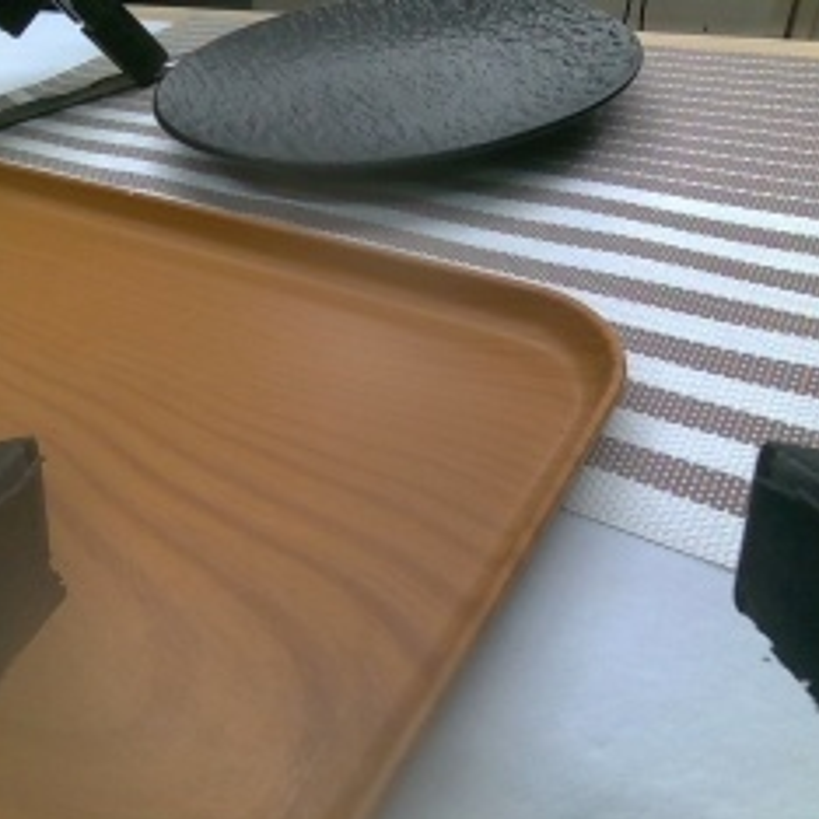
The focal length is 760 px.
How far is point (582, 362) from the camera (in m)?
0.193
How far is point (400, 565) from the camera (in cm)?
15.8
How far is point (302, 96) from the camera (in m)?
0.341
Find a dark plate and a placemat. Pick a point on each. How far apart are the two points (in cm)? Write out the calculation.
Dark plate: at (404, 78), depth ≈ 34.4 cm
Placemat: at (785, 229), depth ≈ 23.6 cm
Difference in the image plane ≈ 14.3 cm
Depth difference = 34.4 - 23.6 = 10.8 cm
Straight-line distance = √(difference in the image plane² + depth difference²) = √(14.3² + 10.8²) = 17.9 cm
